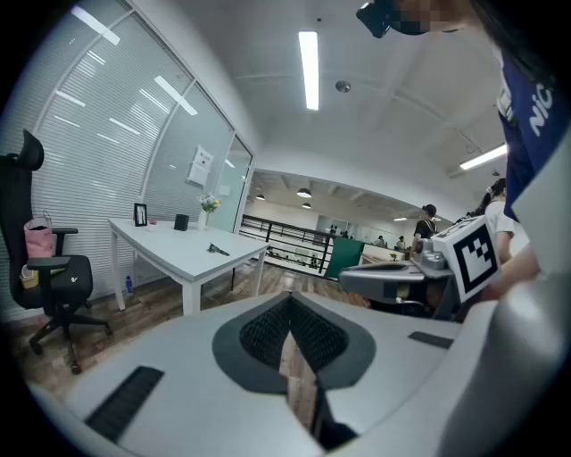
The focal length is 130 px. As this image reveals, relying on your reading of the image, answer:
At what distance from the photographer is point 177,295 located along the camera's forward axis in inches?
42.97

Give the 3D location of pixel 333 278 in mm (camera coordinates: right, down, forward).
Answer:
(963, 1040, 2662)

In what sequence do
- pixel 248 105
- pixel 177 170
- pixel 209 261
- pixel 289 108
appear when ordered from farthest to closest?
pixel 289 108 → pixel 248 105 → pixel 177 170 → pixel 209 261

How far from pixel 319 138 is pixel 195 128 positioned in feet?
8.215

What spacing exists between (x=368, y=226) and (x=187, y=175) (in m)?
5.110

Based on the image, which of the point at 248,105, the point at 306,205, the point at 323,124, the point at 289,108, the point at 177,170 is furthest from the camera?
the point at 306,205

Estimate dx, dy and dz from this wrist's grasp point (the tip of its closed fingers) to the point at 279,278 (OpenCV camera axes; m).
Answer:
(-0.146, 0.843, 2.203)

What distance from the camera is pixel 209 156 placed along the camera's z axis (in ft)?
5.290

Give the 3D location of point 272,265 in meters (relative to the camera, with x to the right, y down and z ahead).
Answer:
(-0.340, 0.842, 3.001)

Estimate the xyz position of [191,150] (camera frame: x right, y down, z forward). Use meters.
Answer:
(-1.166, -0.954, 1.296)

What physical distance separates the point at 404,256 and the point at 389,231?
2488 mm

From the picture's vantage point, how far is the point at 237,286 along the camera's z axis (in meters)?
1.704

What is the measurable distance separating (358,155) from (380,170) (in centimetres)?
60.1

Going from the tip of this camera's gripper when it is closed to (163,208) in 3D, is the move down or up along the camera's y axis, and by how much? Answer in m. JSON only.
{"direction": "up", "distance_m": 0.277}

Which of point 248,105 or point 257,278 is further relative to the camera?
point 248,105

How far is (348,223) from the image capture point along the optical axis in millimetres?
4474

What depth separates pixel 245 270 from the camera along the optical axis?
7.643 ft

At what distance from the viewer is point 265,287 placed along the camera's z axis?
186.3cm

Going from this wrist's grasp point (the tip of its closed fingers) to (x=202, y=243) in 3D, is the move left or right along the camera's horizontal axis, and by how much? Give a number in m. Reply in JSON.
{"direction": "left", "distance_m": 0.529}

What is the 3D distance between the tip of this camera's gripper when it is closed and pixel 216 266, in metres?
0.494

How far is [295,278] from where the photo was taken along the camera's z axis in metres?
2.493

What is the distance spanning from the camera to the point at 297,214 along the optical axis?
4.704 meters

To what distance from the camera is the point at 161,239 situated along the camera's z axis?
572mm

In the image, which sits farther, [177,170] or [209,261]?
[177,170]

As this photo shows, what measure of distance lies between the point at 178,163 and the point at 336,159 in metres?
2.843

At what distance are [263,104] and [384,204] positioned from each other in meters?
4.814

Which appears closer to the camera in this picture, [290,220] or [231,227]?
[231,227]
